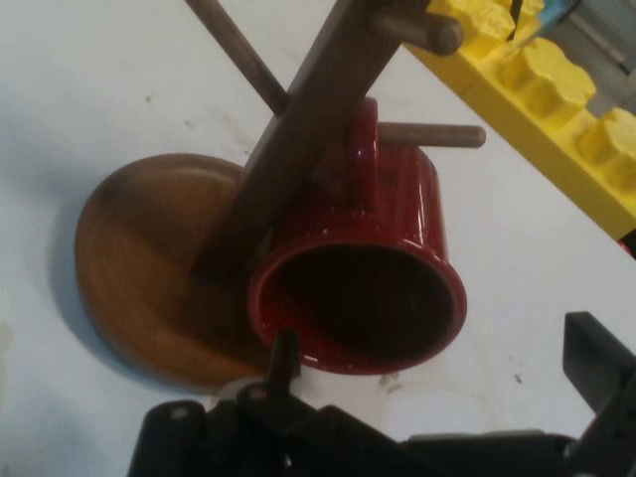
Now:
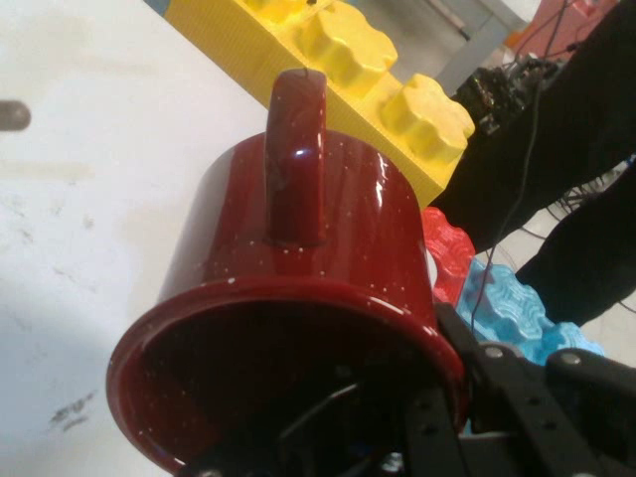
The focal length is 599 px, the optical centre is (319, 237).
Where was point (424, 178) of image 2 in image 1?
[621, 210]
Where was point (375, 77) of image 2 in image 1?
[575, 109]
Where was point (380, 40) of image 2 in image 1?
[578, 74]
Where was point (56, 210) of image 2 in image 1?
hidden
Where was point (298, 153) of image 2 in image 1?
moved
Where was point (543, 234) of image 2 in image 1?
out of view
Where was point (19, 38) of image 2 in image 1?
hidden
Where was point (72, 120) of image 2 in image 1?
hidden
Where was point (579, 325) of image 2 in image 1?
out of view
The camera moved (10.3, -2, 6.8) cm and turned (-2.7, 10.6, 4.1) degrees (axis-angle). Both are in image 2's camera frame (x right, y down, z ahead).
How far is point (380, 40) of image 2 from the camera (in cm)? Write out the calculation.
In image 1: (578, 74)
Lens distortion: small
Without the rotation = (578, 74) rotated by (2.7, -10.6, -4.1) degrees = (445, 40)
Parallax in x = 445 - 380 = 65 px
Pixels from centre = 445 - 319 = 126 px
Depth = (focal length * move right - pixels from centre * move ahead) / parallax = (599 * 10.3 - 126 * 6.8) / 65 = (6169.7 - 856.8) / 65 = 5312.9 / 65 = 81.7 cm
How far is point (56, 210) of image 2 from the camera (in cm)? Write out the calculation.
In image 1: hidden, so can't triangulate
Depth: about 36.3 cm
